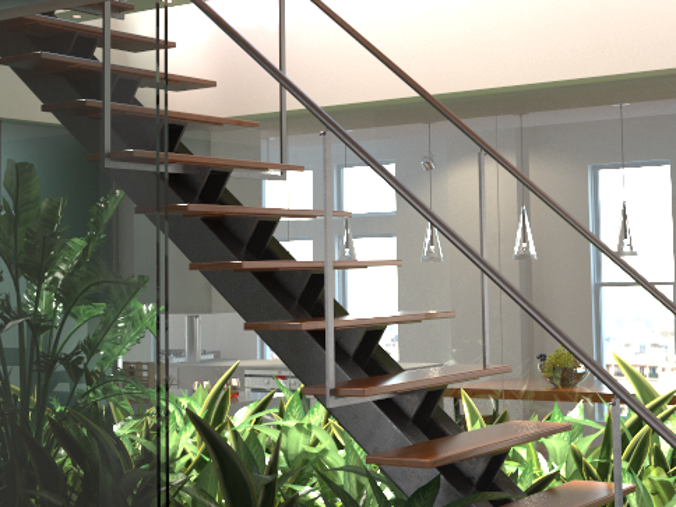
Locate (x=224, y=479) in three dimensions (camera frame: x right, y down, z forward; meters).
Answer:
(-0.33, 0.66, 3.77)

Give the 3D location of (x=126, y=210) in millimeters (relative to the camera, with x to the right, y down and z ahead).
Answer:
(-551, -116, 3330)

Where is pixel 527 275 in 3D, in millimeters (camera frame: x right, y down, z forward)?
(827, 99, 5389)

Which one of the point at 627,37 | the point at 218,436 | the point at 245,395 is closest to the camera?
the point at 218,436

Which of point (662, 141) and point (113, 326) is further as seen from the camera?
point (662, 141)

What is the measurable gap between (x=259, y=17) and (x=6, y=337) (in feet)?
9.60

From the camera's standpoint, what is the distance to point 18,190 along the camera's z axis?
3586 millimetres

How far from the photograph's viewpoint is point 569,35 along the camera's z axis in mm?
5099

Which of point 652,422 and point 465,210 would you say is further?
point 465,210

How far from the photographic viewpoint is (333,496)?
15.8ft

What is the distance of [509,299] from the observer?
544 centimetres

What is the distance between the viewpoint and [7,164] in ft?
11.9

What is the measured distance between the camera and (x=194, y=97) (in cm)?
638

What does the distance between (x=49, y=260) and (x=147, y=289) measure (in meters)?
0.38

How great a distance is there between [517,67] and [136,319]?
8.27 feet

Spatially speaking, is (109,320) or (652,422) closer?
(652,422)

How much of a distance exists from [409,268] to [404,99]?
78cm

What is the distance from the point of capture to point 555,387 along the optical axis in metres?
5.31

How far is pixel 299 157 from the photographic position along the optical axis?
616 cm

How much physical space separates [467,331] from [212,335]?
60.0 inches

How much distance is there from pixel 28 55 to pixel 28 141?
25cm

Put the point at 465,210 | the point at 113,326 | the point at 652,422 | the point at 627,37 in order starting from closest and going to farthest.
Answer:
1. the point at 652,422
2. the point at 113,326
3. the point at 627,37
4. the point at 465,210

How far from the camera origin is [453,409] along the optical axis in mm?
5620
